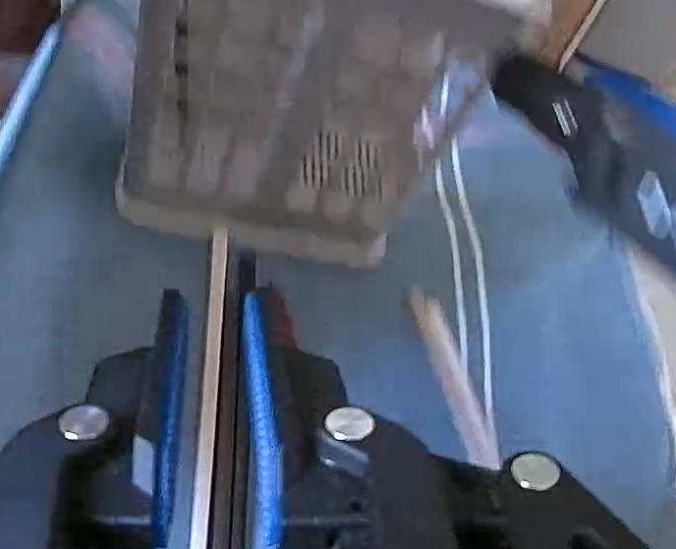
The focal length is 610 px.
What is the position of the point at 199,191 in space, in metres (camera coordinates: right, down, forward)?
(-0.065, -0.039, 0.277)

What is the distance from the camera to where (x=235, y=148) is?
0.26 metres

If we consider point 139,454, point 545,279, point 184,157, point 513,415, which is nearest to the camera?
point 139,454

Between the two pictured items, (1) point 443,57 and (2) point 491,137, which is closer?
(1) point 443,57

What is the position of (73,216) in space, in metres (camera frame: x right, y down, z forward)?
(-0.118, -0.024, 0.251)

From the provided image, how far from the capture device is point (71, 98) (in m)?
0.27

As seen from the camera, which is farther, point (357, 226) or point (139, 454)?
point (357, 226)

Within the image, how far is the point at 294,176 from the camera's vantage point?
27.8 centimetres

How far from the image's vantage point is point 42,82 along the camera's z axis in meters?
0.26

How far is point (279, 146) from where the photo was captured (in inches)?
10.27

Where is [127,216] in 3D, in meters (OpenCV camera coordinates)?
(-0.099, -0.026, 0.273)

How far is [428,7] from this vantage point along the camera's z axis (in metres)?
0.20

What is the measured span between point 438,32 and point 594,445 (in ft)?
0.74

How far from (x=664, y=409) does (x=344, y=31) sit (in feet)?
0.98

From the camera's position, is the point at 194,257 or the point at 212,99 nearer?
the point at 212,99

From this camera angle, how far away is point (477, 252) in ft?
1.12

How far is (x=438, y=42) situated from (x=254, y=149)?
0.09 m

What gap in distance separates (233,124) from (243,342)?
9.4 cm

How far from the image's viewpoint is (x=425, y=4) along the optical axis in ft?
0.67

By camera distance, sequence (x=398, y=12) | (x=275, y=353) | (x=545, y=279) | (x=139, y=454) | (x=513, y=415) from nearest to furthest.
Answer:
1. (x=139, y=454)
2. (x=275, y=353)
3. (x=398, y=12)
4. (x=513, y=415)
5. (x=545, y=279)

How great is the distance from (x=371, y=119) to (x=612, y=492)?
0.758ft

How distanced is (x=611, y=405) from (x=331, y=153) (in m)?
0.21

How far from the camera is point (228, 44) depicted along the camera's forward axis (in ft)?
0.68
